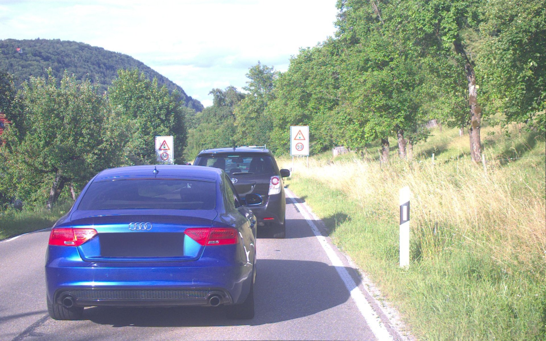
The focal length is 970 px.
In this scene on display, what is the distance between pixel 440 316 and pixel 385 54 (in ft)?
102

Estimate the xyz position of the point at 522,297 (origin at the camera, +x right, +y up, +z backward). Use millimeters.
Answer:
(2194, -1133, -8502)

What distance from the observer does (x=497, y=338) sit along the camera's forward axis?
717 centimetres

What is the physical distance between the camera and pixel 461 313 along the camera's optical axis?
8058 millimetres

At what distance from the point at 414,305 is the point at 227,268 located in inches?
92.1

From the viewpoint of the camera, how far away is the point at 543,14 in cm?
2094

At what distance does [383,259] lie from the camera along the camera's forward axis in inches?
516

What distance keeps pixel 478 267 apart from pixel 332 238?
6.98 meters

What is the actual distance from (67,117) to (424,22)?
22449mm

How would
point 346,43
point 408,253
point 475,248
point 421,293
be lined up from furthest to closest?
1. point 346,43
2. point 408,253
3. point 475,248
4. point 421,293

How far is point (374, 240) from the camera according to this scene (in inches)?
585

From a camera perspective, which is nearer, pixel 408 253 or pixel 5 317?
pixel 5 317

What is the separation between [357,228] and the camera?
17278 mm

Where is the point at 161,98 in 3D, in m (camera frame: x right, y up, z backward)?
(-8.42, 5.23, -74.57)

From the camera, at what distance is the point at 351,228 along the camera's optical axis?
17282 millimetres

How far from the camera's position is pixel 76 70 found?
44.7m

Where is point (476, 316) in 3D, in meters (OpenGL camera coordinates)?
(1.69, -1.23, -8.04)

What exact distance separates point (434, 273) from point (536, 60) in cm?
1129

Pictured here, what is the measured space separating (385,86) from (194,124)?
3949cm

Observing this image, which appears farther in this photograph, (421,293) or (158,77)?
(158,77)

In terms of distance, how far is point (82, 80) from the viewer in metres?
43.8

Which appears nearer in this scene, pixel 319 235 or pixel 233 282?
pixel 233 282

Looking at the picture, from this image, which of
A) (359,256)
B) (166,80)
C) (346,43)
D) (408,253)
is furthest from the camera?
(166,80)
